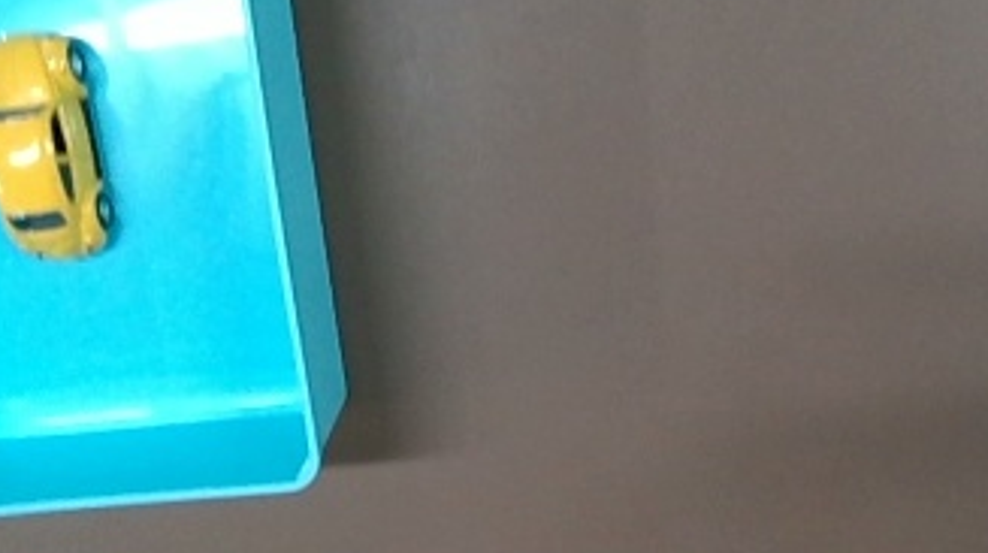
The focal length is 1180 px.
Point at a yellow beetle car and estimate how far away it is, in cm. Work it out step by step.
Pixel: (28, 77)
Edges: (19, 37), (60, 257)
Span in pixels = √((60 - 19)² + (257 - 37)²) = 224 px
Actual span ≈ 10.1 cm
Distance = focal length · actual span / span in pixels = 1180 · 10.1 / 224 = 53.2 cm
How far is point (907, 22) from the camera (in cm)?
55.7
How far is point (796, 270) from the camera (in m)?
0.584
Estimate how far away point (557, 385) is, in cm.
59.5
